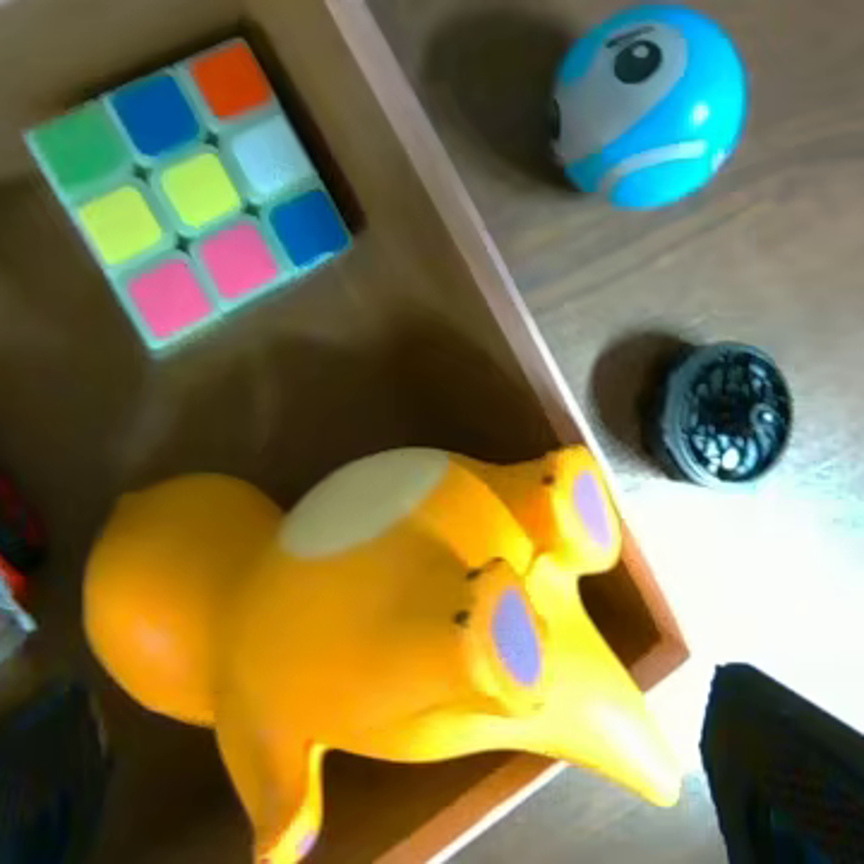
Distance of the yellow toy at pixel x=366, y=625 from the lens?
It's about 0.140 m away.
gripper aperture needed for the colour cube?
I'd estimate 0.055 m.
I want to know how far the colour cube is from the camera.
Its depth is about 0.182 m.
